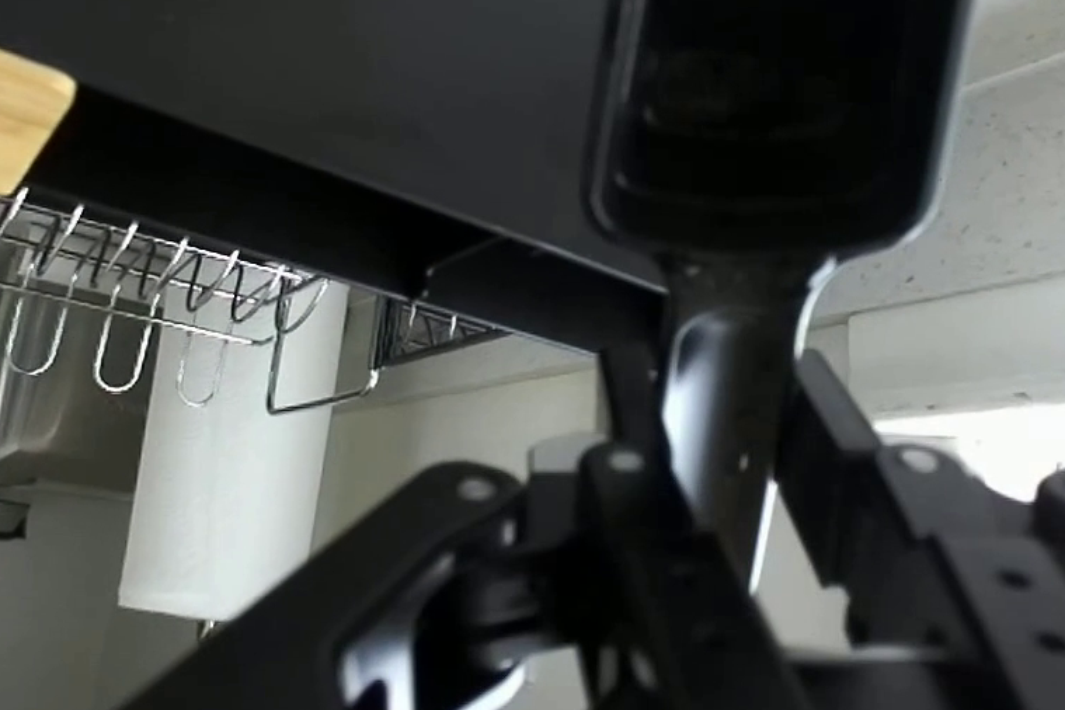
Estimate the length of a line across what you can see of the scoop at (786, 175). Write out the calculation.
Physical size ~ 4.5 cm
Edges: (592, 144), (934, 199)
Size in the image = sqrt((934 - 592)**2 + (199 - 144)**2) = 346 px
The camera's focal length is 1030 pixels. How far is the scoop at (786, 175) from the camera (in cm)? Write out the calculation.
Distance from the camera = focal length * physical size / size in the image = 1030 * 4.5 / 346 = 13.4 cm
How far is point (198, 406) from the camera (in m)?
0.677
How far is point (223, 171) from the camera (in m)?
0.243
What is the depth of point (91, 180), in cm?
22.4
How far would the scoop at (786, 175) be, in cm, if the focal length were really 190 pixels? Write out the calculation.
Distance from the camera = focal length * physical size / size in the image = 190 * 4.5 / 346 = 2.5 cm
